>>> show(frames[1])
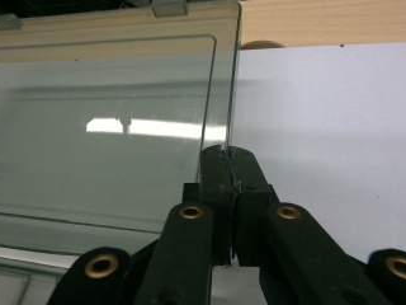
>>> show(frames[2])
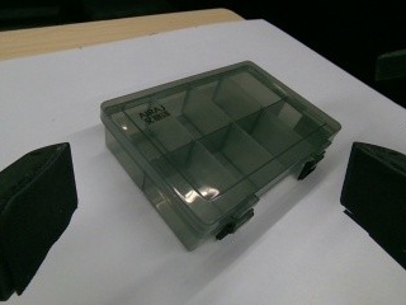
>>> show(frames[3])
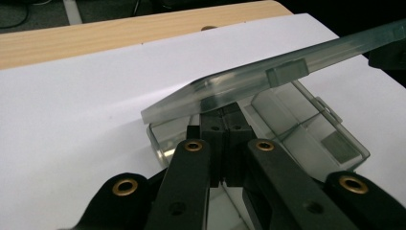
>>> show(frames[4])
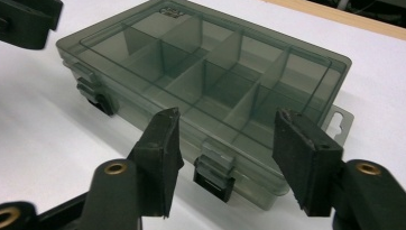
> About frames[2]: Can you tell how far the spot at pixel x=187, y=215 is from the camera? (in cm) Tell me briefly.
Close to 17.7 centimeters.
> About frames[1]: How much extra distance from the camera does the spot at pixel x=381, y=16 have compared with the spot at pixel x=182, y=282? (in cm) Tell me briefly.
It's 16.7 centimeters farther away.
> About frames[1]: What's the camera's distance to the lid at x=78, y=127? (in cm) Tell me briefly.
Close to 18.4 centimeters.
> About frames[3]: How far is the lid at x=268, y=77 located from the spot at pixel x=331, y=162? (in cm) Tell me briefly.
Estimated: 16.5 centimeters.
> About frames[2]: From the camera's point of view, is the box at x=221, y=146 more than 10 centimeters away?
yes
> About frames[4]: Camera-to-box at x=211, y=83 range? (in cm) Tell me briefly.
That's 20.9 centimeters.
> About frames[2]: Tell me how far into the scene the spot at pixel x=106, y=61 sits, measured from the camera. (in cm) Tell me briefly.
Approximately 33.7 centimeters.
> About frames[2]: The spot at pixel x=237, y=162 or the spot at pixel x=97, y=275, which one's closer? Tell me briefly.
I'd say the spot at pixel x=97, y=275.
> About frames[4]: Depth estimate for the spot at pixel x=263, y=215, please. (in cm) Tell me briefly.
Estimated at 15.5 centimeters.
